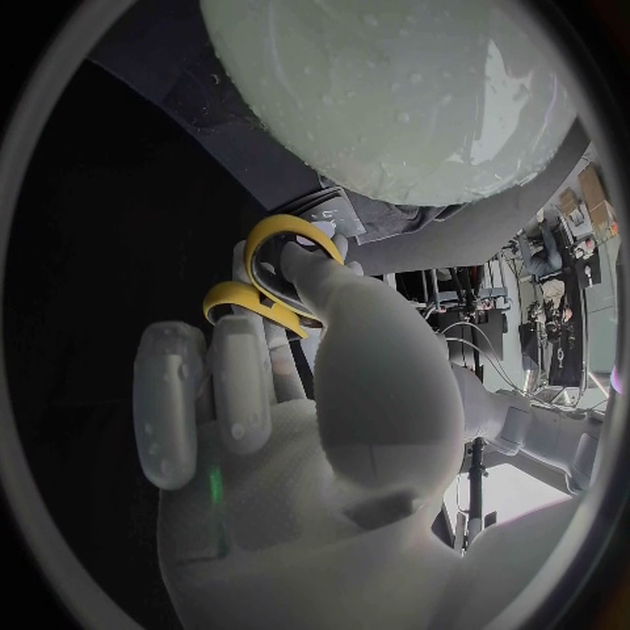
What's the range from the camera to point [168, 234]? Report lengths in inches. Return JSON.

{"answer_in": 13.3}

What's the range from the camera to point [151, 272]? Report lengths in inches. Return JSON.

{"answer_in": 12.4}

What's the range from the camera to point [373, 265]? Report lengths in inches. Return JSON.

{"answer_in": 20.8}

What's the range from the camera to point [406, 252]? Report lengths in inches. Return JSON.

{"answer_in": 17.4}

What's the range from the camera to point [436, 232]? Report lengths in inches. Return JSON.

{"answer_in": 13.5}

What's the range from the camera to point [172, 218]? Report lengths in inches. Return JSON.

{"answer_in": 13.2}

